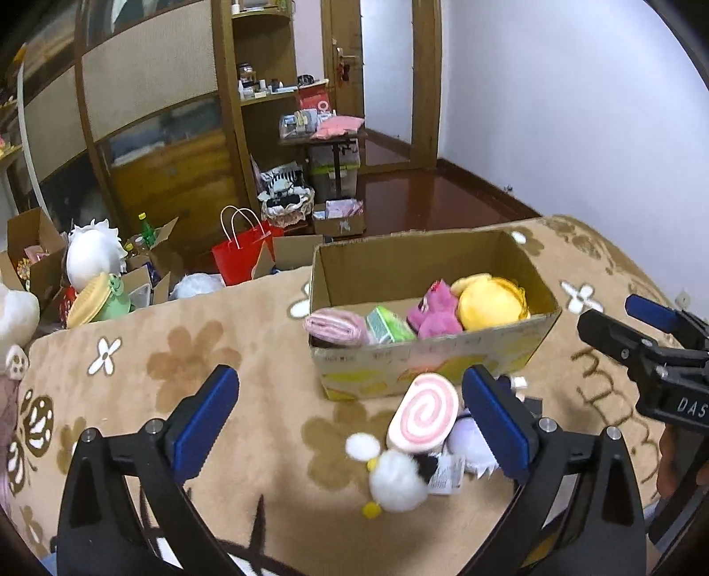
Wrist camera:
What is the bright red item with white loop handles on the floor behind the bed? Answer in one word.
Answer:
Bag
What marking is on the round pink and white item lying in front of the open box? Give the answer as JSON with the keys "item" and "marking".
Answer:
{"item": "round pink and white item", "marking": "spiral"}
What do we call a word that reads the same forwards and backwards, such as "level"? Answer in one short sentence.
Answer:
A word that reads the same in both directions is called a palindrome.
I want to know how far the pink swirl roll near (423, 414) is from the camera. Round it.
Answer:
22 centimetres
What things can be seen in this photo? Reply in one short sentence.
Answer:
There is an open cardboard box with soft toys, more plush toys on a flowered blanket, black gripper arms, a red bag, wooden cabinets and a door.
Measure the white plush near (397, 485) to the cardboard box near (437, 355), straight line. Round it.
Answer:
12 centimetres
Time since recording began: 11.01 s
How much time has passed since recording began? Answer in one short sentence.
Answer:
11.01 s have passed since recording began.
